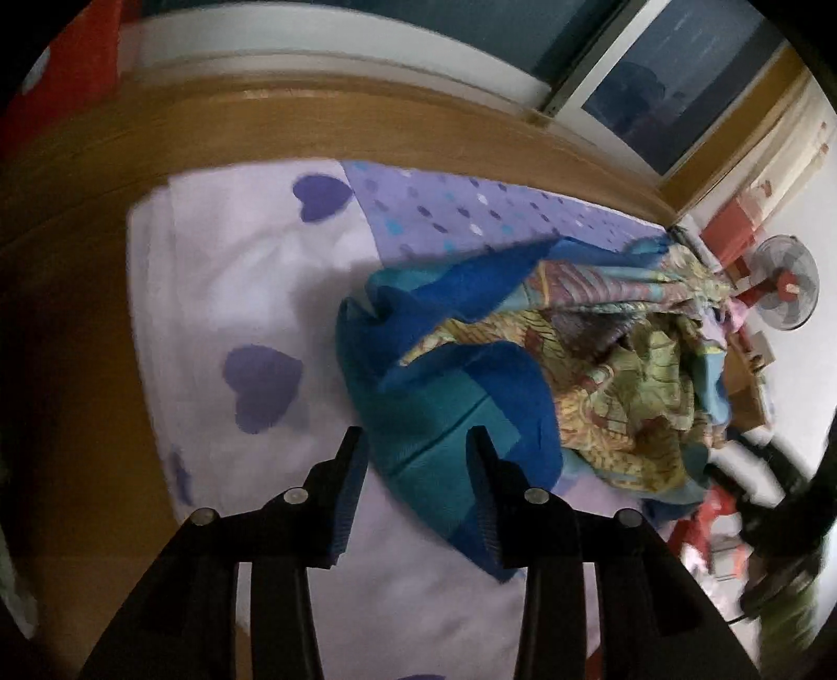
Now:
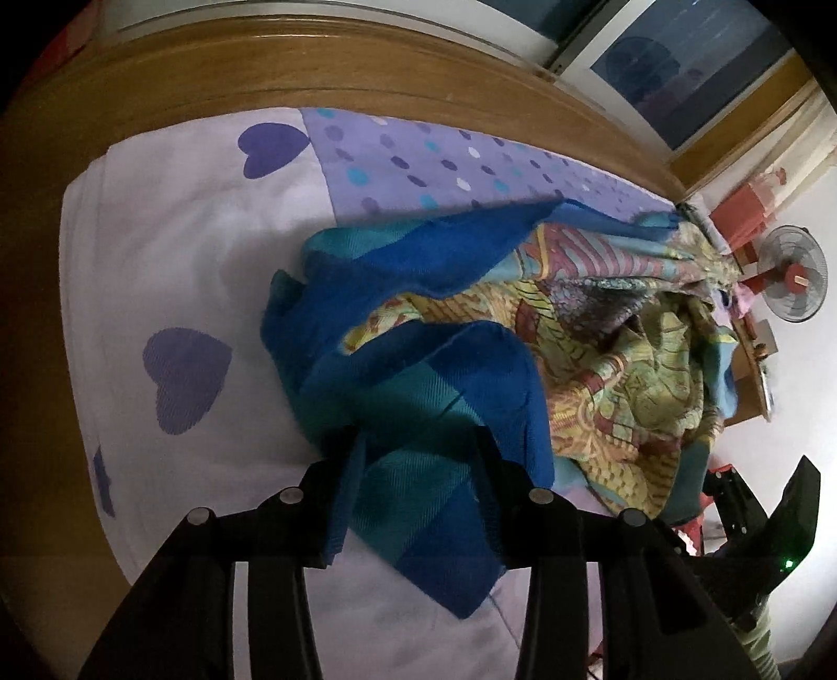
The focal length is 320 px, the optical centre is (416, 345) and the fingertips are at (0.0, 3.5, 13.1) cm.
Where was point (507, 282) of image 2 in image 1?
[516, 312]
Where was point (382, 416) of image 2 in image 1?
[428, 415]
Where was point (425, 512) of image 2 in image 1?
[466, 493]
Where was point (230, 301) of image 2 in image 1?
[299, 324]
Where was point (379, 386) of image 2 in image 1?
[426, 392]
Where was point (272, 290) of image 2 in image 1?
[344, 316]
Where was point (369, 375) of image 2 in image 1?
[419, 384]
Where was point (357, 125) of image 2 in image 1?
[387, 177]
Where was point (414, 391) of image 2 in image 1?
[452, 394]
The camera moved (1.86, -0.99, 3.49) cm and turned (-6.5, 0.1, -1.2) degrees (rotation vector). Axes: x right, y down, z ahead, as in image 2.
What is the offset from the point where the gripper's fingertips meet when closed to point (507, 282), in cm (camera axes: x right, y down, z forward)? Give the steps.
In image 1: (516, 312)
Lens distortion: too large to triangulate
Estimated depth ~ 17.7 cm
Right of the camera ~ 5.3 cm
Down from the camera ~ -3.6 cm
From the fingertips = (right, down, depth) - fingertips = (5.3, -3.6, 17.7) - (0.0, 3.5, 13.1) = (5.3, -7.1, 4.6) cm
Is that point where the fingertips would close? no
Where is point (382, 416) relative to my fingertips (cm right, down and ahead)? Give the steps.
In image 1: (428, 415)
Lens distortion: small
With the camera's turn undone = (428, 415) rotated by (6.5, -0.1, 1.2) degrees = (426, 378)
Disparity in x = 426 - 382 = 44 px
Pixels from centre = 426 - 416 = 10 px
Depth = (focal length * move right - pixels from centre * move ahead) / disparity = (320 * 1.86 - 10 * 3.49) / 44 = (595.2 - 34.9) / 44 = 560.3 / 44 = 12.7 cm
Right of the camera = (x - centre x) * depth / focal length = (382 - 416) * 12.7 / 320 = -1.3 cm
Down from the camera = (y - centre y) * depth / focal length = (416 - 345) * 12.7 / 320 = 2.8 cm
From the fingertips = (right, down, depth) - fingertips = (-1.3, 2.8, 12.7) - (0.0, 3.5, 13.1) = (-1.3, -0.7, -0.4) cm
Is that point where the fingertips would close? yes
